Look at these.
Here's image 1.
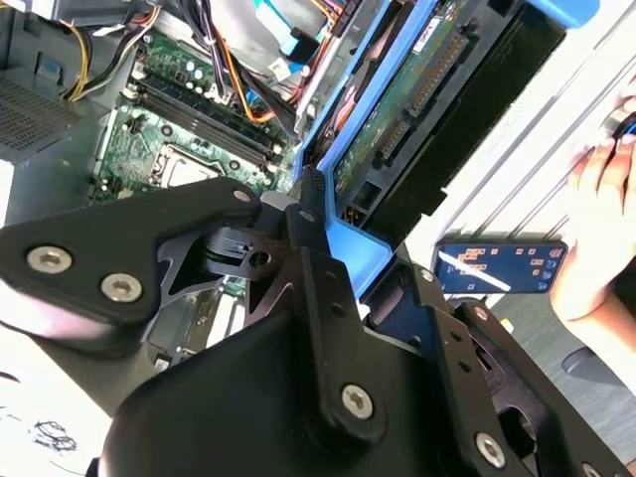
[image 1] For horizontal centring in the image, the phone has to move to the left.
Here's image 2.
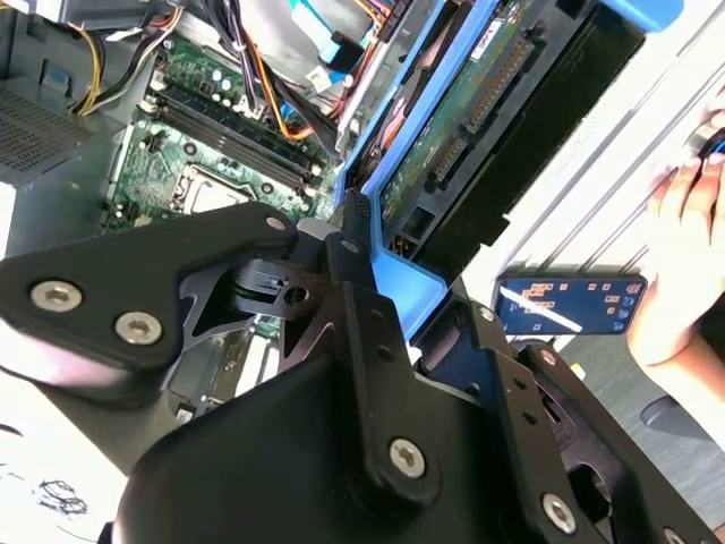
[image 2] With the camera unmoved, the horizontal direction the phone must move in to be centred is left.
